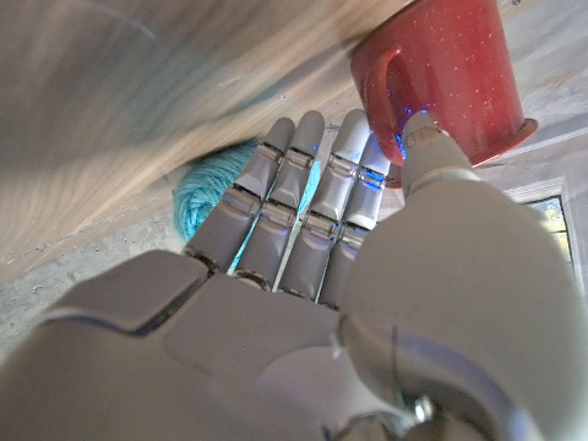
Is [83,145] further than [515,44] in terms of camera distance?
No

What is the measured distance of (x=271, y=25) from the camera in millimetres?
87

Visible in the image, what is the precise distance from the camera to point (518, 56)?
0.440m

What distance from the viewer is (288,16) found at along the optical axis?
0.285 ft

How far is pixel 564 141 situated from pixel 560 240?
175 mm

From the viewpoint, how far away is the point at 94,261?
48.6 cm

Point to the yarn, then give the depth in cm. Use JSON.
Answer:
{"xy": [207, 185], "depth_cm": 22.2}

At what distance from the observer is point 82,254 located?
47.3 centimetres

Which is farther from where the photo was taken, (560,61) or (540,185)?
(540,185)

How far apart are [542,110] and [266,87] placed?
540mm

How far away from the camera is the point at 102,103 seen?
8.3 centimetres

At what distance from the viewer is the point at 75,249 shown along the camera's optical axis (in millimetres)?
456

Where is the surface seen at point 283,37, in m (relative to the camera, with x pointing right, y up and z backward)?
(-0.003, 0.060, -0.099)

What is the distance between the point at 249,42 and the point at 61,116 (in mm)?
57

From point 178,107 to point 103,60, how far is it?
0.047 metres

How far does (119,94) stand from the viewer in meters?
0.083

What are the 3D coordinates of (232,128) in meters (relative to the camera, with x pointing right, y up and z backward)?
(-0.042, 0.059, -0.193)
